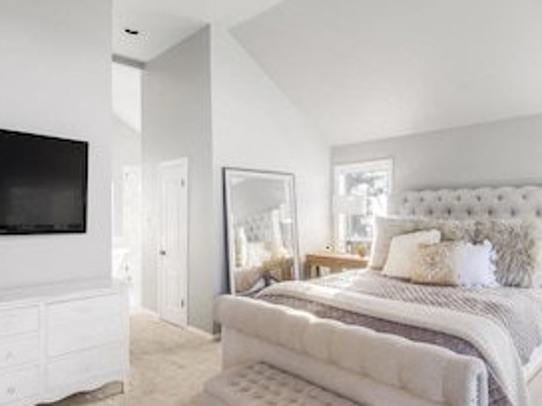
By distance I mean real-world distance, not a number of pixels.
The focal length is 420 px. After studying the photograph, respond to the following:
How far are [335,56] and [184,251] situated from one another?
2.62m

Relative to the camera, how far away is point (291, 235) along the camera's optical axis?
5.00m

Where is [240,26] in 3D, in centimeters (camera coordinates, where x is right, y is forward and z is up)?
(-24, 439, 178)

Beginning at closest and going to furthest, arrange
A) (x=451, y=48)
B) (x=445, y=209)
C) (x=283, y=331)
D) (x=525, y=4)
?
1. (x=283, y=331)
2. (x=525, y=4)
3. (x=451, y=48)
4. (x=445, y=209)

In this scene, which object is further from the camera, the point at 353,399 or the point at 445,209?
the point at 445,209

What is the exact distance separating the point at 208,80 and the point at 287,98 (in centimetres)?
108

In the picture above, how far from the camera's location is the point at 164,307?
5.10 metres

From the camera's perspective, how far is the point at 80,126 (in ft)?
11.5

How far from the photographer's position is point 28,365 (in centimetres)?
278

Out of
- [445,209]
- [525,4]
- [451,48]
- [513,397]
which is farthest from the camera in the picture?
[445,209]

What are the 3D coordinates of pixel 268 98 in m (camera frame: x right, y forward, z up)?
(0.04, 4.85, 1.18)

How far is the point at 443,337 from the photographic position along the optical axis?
1.91m

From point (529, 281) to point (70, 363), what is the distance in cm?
327

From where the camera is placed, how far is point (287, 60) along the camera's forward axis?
4544 mm

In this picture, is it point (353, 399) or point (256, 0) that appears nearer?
point (353, 399)

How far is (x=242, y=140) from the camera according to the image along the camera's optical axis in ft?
15.1

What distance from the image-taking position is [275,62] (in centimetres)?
465

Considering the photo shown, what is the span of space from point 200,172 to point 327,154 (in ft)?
6.11

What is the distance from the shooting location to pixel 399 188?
15.7 feet

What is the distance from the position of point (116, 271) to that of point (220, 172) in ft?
12.3

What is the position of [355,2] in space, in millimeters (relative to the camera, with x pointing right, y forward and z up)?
(769, 3525, 1689)

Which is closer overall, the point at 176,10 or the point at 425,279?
the point at 425,279

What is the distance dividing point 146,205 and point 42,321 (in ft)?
8.71
